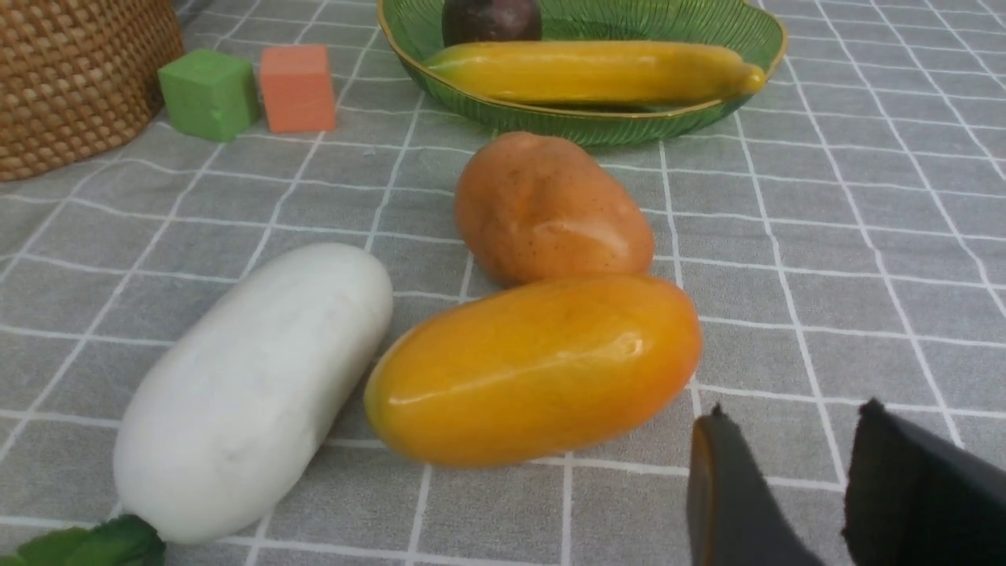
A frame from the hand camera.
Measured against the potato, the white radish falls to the left in the image.
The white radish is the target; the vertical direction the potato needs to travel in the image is down.
